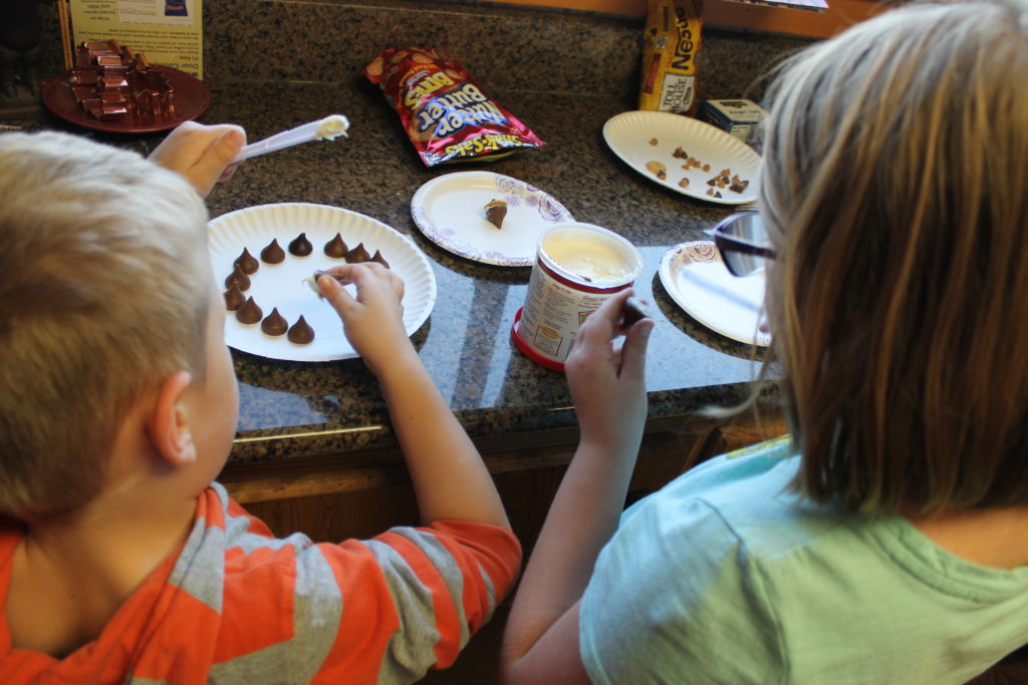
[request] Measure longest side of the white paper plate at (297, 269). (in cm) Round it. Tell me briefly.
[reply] Estimated 21 centimetres.
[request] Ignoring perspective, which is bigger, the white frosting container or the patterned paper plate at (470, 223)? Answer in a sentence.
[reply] The patterned paper plate is bigger.
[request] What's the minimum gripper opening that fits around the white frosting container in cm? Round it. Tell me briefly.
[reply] About 7 centimetres.
